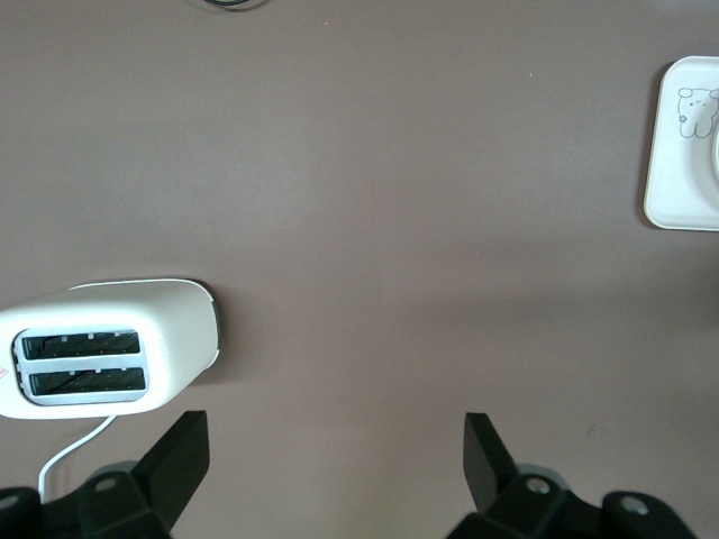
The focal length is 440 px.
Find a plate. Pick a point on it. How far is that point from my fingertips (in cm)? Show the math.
Where the fingertips would meet: at (335, 438), depth ≈ 16.4 cm
Plate: at (682, 182), depth ≈ 58.3 cm
Forward = object depth - fingertip depth = 58.3 - 16.4 = 41.9 cm
Right of the fingertips ≈ 44.2 cm
Down from the fingertips ≈ -18.6 cm
Distance = √(forward² + right² + down²) = √(41.9² + 44.2² + (-18.6)²) = 63.7 cm
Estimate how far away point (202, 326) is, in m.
0.566
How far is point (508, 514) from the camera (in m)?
0.093
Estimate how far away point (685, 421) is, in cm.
63.4
